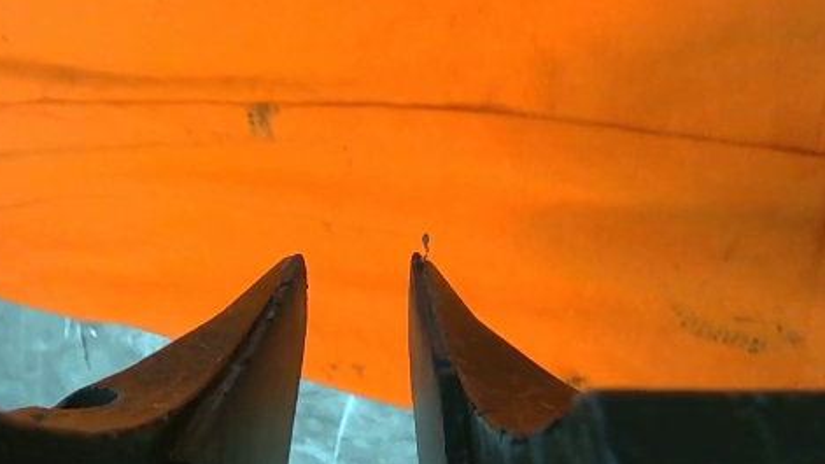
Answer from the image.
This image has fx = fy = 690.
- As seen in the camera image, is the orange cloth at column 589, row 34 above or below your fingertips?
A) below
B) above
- B
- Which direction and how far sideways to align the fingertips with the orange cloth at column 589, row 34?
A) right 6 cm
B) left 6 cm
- A
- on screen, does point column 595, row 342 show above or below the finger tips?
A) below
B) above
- A
